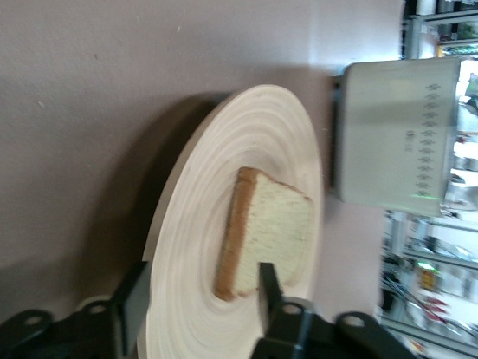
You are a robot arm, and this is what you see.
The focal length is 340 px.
[request] For alignment with the plate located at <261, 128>, would you move the gripper left or right?
[reply] right
[request] Looking through the gripper camera, what's the vertical distance between the gripper's aim line and the plate in millimeters? Positive means up.
[reply] 82
[request] Gripper aimed at the bread located at <268, 230>, within 24 mm? Answer yes or no.
[reply] No
[request] Depth reading at the plate in millimeters?
[reply] 302
[request] how far till the fingertips are even with the bread located at <268, 230>
In millimeters, please.
[reply] 157
